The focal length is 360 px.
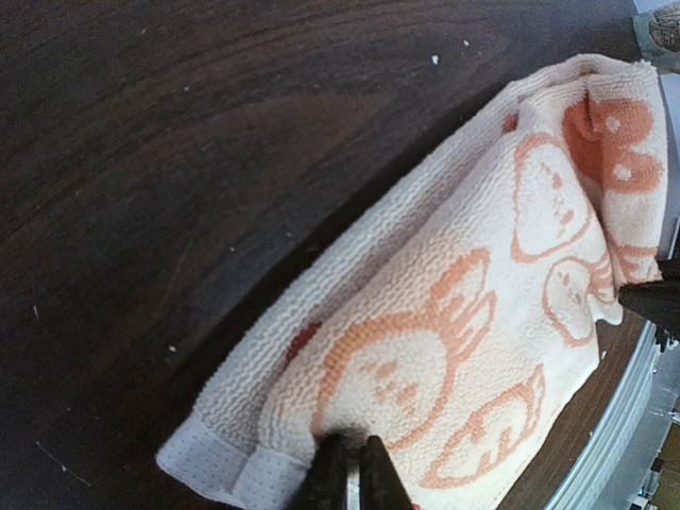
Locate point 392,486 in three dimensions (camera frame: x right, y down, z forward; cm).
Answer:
(0.9, 4.7, 6.6)

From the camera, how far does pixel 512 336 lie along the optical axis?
0.371 ft

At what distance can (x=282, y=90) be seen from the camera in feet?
0.270

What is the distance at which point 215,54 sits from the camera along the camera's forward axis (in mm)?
73

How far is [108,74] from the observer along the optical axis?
0.200ft

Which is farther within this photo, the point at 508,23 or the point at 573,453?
the point at 573,453

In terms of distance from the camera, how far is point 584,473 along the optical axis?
0.218m

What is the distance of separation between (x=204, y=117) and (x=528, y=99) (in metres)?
0.108

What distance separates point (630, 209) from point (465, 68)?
8.5 cm

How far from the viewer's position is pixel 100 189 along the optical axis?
0.210ft

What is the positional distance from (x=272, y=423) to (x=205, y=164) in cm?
6.0

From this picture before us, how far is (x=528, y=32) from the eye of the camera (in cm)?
13.4

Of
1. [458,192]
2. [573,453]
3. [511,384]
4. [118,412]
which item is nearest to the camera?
[118,412]

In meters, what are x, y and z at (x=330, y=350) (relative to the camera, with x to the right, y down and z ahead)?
(-0.004, 0.018, 0.076)

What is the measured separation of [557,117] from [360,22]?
8.0 centimetres

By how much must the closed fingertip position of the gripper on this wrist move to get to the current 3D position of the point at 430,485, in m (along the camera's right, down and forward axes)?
(0.026, 0.020, 0.009)

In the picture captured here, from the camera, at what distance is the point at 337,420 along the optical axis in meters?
0.080

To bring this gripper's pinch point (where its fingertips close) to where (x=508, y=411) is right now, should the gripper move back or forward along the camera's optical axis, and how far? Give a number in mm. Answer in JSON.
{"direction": "forward", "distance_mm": 22}

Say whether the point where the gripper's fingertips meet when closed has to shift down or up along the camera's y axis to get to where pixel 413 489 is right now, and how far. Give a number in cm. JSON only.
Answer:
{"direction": "down", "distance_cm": 2.0}

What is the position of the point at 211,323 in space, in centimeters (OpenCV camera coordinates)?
(-3.2, 1.3, 7.9)

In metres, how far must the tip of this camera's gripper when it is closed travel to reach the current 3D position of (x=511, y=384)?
0.062

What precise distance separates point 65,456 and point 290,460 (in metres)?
0.058

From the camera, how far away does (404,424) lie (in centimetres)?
9.4

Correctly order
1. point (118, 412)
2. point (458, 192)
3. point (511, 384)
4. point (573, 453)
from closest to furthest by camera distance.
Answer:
point (118, 412), point (458, 192), point (511, 384), point (573, 453)

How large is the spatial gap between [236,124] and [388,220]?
44 mm

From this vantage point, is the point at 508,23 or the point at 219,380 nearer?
the point at 219,380
